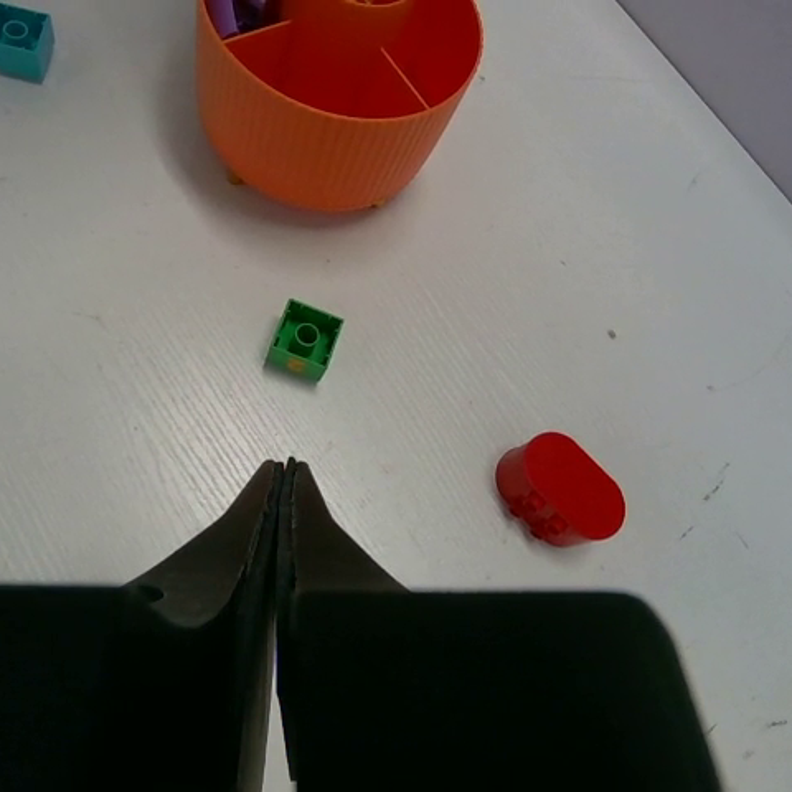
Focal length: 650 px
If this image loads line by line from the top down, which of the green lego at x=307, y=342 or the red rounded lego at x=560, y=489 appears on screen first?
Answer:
the green lego
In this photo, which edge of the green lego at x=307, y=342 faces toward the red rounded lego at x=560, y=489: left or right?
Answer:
right
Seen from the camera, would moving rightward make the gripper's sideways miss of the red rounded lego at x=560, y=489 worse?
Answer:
no
